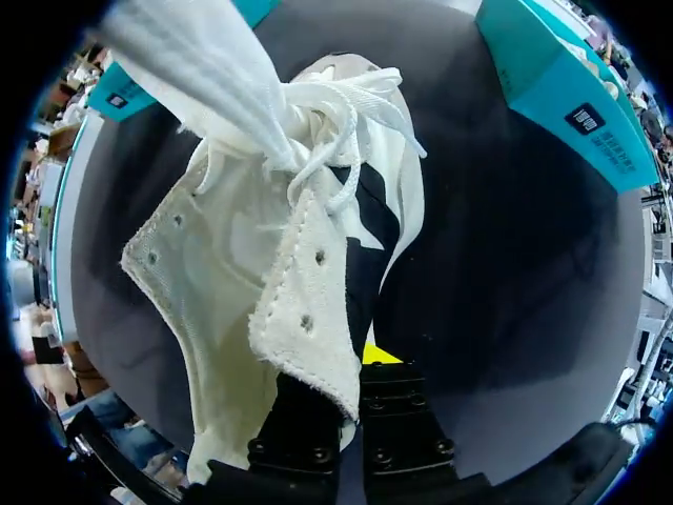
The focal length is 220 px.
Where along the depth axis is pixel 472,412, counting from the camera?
Approx. 18.5 cm.

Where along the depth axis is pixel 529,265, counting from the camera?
Approx. 18.4 cm.

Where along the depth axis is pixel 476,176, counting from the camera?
Approx. 18.7 cm.

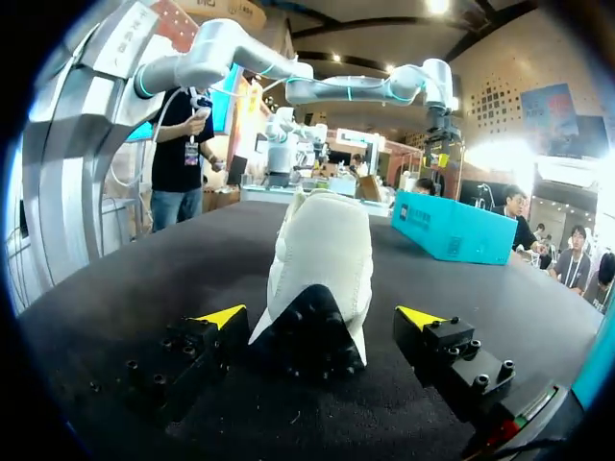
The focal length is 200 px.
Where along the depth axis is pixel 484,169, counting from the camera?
Approx. 431.4 cm.

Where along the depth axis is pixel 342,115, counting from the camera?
Approx. 581.6 cm.

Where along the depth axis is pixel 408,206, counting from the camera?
Approx. 60.0 cm.

